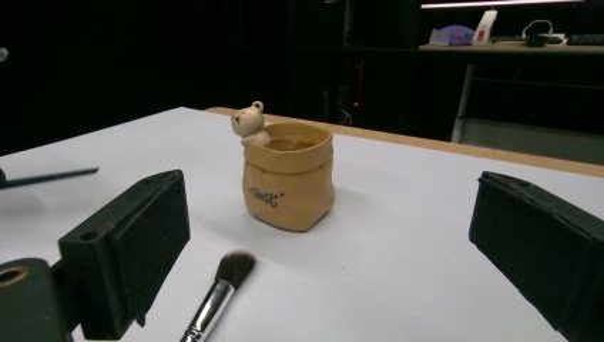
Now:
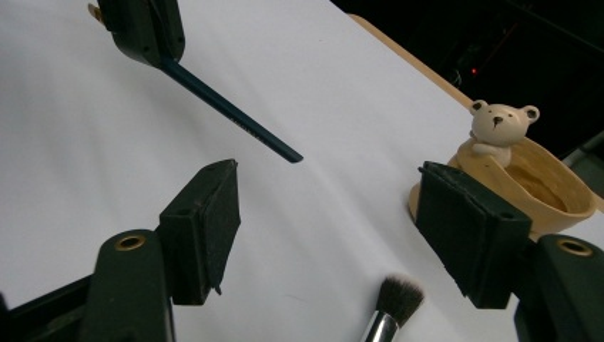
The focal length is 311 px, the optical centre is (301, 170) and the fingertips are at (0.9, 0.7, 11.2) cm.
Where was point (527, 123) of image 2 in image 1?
[259, 112]
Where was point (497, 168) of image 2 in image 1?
[257, 148]
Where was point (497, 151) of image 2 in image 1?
[254, 137]
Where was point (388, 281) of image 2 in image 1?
[222, 260]
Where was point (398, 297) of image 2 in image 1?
[225, 265]
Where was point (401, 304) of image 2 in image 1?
[229, 268]
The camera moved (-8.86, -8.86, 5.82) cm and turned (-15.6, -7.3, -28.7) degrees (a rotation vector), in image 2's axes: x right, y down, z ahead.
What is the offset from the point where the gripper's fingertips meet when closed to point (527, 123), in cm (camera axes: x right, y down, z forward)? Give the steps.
In image 1: (259, 112)
Lens distortion: small
Corrected for the turn = (259, 112) rotated by (15.6, 7.3, 28.7) degrees = (354, 16)
Parallax in x = 354 - 527 = -173 px
Pixels from centre = 354 - 301 = 53 px
Depth = (focal length · move right - pixels from centre · move ahead) / parallax = (311 · (-8.86) - 53 · 5.82) / (-173) = (-2755.46 - 308.46) / (-173) = -3063.92 / (-173) = 17.7 cm
Right of the camera = (x - centre x) · depth / focal length = (527 - 301) · 17.7 / 311 = 12.9 cm
Down from the camera = (y - centre y) · depth / focal length = (123 - 170) · 17.7 / 311 = -2.7 cm
Offset = (right, down, depth) - fingertips = (12.9, -2.7, 17.7) - (0.9, 0.7, 11.2) = (12.0, -3.4, 6.5) cm
Between the fingers? no
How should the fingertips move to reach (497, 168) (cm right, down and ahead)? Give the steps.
In image 1: (257, 148)
Lens distortion: small
Corrected for the turn = (257, 148) rotated by (15.6, 7.3, 28.7) degrees = (333, 53)
Parallax in x = 333 - 497 = -164 px
Pixels from centre = 333 - 301 = 32 px
Depth = (focal length · move right - pixels from centre · move ahead) / parallax = (311 · (-8.86) - 32 · 5.82) / (-164) = (-2755.46 - 186.24) / (-164) = -2941.7 / (-164) = 17.9 cm
Right of the camera ≈ 11.4 cm
Down from the camera ≈ -0.1 cm
Offset = (right, down, depth) - fingertips = (11.4, -0.1, 17.9) - (0.9, 0.7, 11.2) = (10.5, -0.8, 6.7) cm
Between the fingers? no
